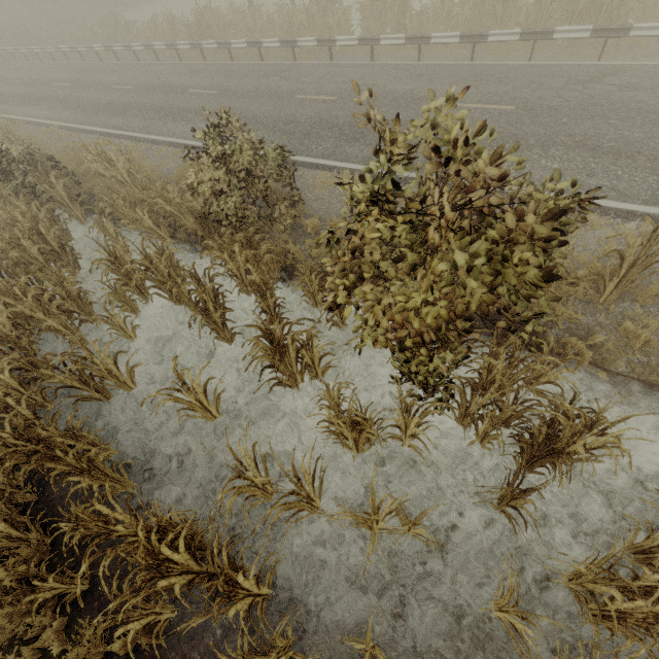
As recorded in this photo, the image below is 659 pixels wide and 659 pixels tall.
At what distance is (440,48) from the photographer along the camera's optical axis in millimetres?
13344

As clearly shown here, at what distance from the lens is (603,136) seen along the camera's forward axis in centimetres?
788

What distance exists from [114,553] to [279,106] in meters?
13.6

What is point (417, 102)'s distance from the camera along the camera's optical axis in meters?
10.5

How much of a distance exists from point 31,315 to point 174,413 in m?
3.97

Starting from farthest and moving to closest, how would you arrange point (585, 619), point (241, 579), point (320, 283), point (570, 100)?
point (570, 100), point (320, 283), point (585, 619), point (241, 579)

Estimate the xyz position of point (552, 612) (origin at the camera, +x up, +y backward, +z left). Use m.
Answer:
(-3.27, -3.81, -2.58)

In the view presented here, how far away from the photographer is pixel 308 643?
3.95 metres

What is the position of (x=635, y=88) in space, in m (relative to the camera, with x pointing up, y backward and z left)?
(6.54, -8.92, -8.29)

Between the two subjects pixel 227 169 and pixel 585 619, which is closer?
pixel 585 619

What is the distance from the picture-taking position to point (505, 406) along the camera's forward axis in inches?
178

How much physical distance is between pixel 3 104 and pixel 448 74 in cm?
2419

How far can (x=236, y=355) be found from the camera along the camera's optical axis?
669 cm

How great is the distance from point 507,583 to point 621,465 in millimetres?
2319

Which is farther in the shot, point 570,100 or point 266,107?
point 266,107

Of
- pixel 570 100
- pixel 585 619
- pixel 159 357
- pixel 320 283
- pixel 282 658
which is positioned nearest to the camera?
pixel 282 658

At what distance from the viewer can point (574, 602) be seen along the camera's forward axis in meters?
3.83

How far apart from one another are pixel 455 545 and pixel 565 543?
4.43 ft

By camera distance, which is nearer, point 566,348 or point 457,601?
point 457,601

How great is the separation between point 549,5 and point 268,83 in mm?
10665

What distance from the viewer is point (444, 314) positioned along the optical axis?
11.3 feet
